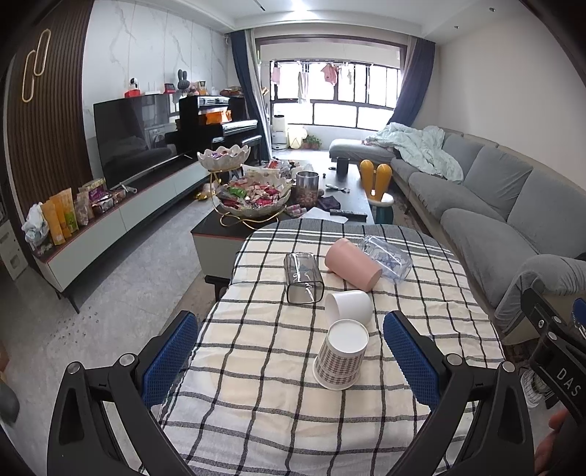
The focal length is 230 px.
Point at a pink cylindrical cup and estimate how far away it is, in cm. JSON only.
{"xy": [351, 263], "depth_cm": 42.7}
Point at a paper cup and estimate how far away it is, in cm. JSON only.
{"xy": [338, 361], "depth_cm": 23.8}
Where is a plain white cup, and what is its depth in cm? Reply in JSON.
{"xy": [344, 304], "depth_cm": 32.9}
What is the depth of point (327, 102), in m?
3.84
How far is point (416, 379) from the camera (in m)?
0.07
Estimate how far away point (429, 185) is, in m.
1.35
